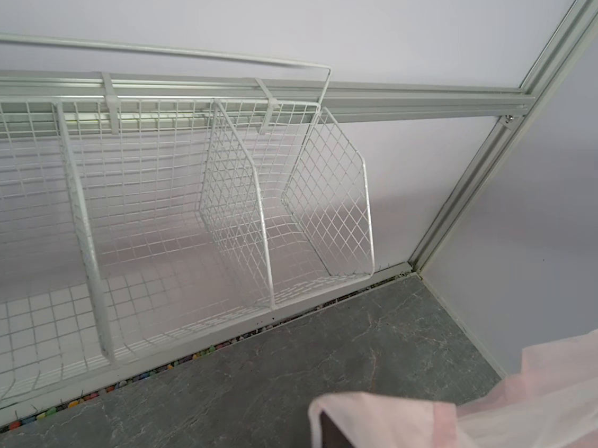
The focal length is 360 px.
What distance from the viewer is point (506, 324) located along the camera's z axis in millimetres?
702

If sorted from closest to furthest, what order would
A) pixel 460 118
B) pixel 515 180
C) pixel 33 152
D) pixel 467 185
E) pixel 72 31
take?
1. pixel 72 31
2. pixel 33 152
3. pixel 460 118
4. pixel 515 180
5. pixel 467 185

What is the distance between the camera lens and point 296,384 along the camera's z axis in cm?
55.4

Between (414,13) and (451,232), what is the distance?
1.606 ft

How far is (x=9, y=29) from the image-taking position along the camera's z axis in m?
0.228

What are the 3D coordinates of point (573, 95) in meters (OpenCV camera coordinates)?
(0.430, -0.188, 0.542)

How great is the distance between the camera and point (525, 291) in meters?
0.661

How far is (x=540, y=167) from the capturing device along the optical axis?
0.599m

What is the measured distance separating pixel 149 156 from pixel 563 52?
23.60 inches

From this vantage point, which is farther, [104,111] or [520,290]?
[520,290]

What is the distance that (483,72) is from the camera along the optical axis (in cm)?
50.4

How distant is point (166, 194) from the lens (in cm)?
38.7

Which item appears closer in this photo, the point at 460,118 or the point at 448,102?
the point at 448,102

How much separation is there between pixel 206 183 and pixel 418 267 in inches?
23.69

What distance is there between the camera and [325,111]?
363mm

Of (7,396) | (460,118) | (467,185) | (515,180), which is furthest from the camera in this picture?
(467,185)

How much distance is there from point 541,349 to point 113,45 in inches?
13.78

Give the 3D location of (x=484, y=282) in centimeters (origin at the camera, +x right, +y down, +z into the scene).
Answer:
(38.4, 11.3, 72.6)

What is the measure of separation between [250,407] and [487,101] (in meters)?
0.534

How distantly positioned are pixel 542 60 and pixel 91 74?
2.042ft

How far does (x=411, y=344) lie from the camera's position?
26.06 inches

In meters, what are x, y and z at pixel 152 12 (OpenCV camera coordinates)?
(-0.106, -0.144, 0.261)

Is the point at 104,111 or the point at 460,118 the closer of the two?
the point at 104,111
